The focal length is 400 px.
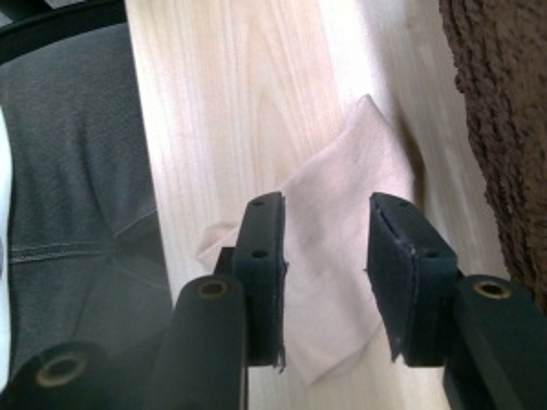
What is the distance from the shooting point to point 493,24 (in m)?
0.140

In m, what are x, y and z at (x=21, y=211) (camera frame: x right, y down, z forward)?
(-0.193, 0.005, 0.313)

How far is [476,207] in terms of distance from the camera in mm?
179

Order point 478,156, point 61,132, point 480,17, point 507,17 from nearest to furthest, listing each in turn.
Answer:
point 507,17 → point 480,17 → point 478,156 → point 61,132

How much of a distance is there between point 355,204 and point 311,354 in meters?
0.077

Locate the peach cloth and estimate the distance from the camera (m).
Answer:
(343, 248), 0.183 m

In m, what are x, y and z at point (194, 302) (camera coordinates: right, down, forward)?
(-0.014, 0.017, 0.070)

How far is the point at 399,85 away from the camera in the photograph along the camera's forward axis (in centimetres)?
19.1

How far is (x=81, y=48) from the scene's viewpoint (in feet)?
1.092

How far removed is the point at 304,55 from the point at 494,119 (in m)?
0.098

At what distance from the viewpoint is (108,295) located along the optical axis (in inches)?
12.85

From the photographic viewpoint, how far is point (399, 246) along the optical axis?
0.083 meters

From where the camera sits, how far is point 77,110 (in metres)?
0.318

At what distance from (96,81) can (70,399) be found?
0.313m

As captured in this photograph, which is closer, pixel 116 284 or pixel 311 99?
pixel 311 99

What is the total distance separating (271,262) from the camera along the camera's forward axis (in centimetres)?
7.9

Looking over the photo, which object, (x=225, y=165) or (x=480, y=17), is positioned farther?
(x=225, y=165)

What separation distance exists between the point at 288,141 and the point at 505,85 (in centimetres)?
10.1
